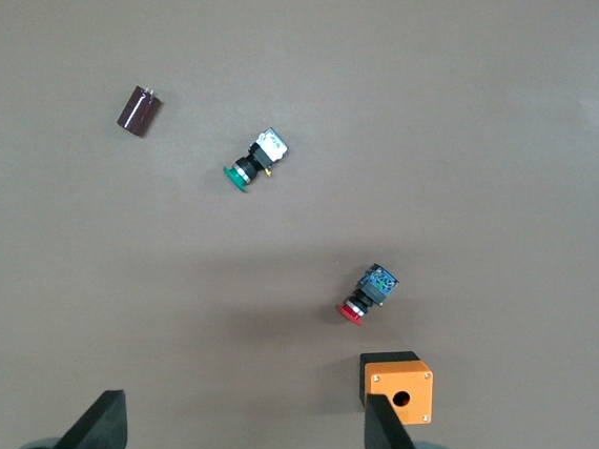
Report the horizontal and vertical correction that brings the gripper in line with the maroon cylinder. Report lengths in metres. No need to be exact. Positive means right and down. -0.15, -0.19
Tell me the along-axis distance from the gripper's tips to the maroon cylinder. Report lengths in metres. No need to be exact. 0.34
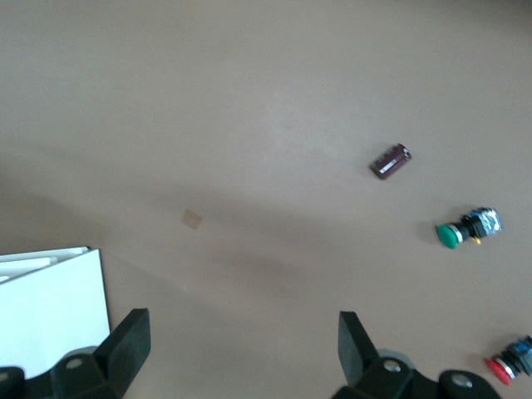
Report the horizontal and vertical correction that brings the gripper in line with the maroon cylinder. Report lengths in metres. No need to be exact. Use signs: + is right and down. 0.20, -0.09
Tell me the along-axis distance from the gripper's tips to the maroon cylinder. Report lengths in metres. No need to be exact. 0.31
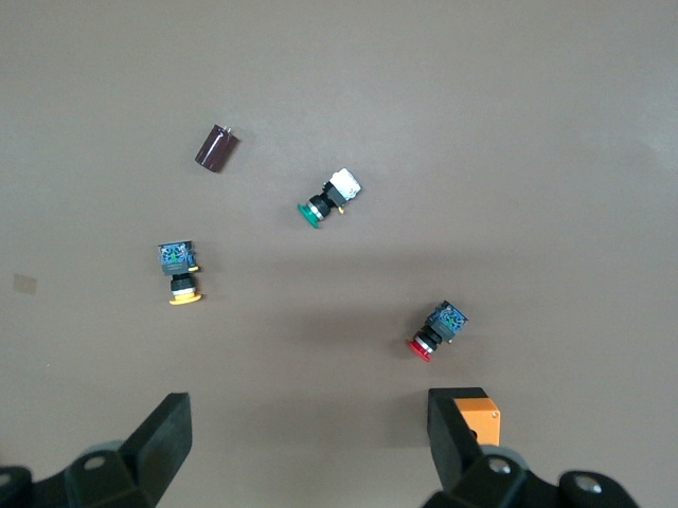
Report the horizontal and vertical correction that brings the gripper in line with the maroon cylinder. Report lengths in metres. No need to be exact. Count right and down as positive. -0.13, -0.16
Tell me the along-axis distance from the gripper's tips to the maroon cylinder. Report lengths in metres. No need to be exact. 0.35
